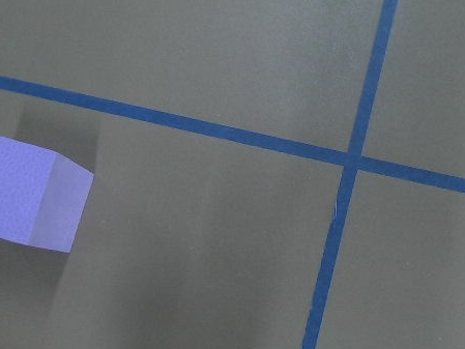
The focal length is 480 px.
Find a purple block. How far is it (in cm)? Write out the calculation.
Location: (17, 191)
Opposite edges: (3, 238), (31, 145)
Size in pixels = sqrt((31 - 3)^2 + (238 - 145)^2) = 97 px
Physical size: about 6.0 cm
Distance = focal length * physical size / size in pixels = 480 * 6.0 / 97 = 29.7 cm
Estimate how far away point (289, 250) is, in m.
0.341
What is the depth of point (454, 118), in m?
0.343
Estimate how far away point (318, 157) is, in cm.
34.6
